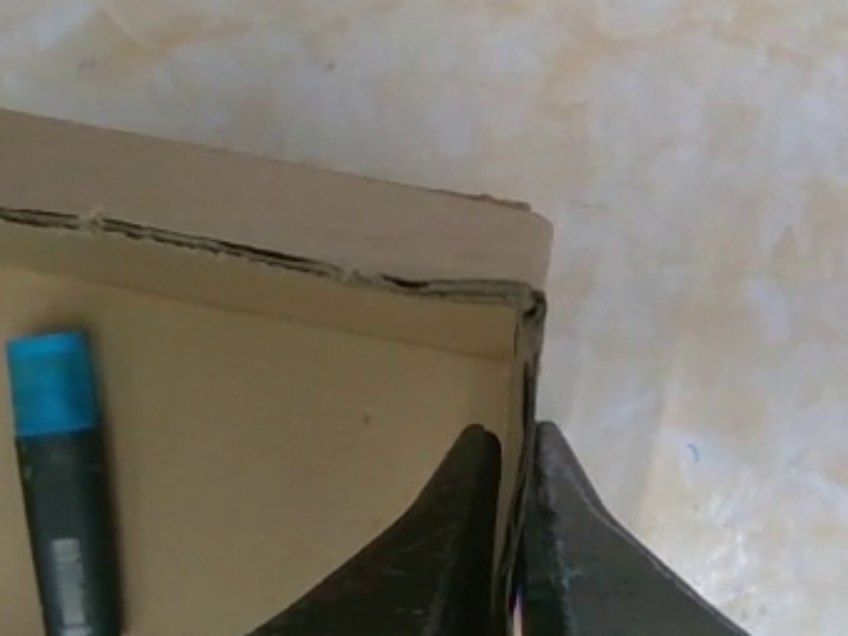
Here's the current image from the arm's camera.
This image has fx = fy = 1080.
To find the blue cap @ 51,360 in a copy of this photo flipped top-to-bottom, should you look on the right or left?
Left
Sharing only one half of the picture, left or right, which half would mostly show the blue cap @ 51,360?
Left
